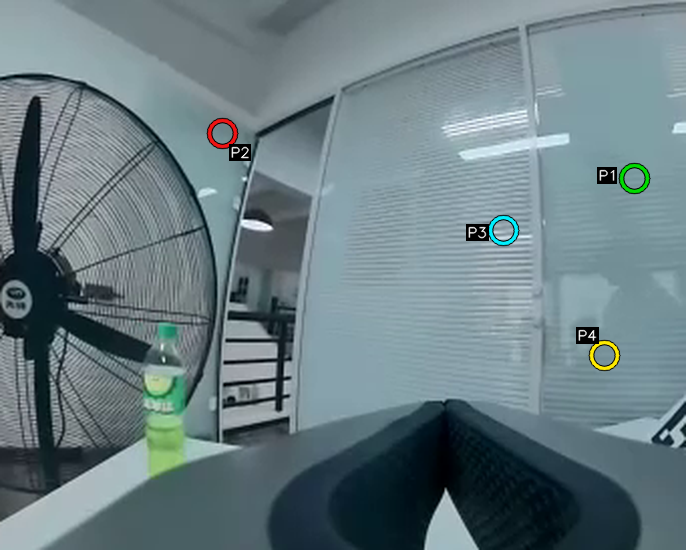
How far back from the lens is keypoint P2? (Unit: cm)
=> Approximately 218 centimetres.
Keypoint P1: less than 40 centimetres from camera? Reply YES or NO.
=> NO
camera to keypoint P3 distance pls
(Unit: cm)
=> It's roughly 93 centimetres from the lens.
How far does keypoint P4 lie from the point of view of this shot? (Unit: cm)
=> I'd say 65 centimetres.
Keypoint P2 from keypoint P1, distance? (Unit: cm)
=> About 249 centimetres, straight-line.
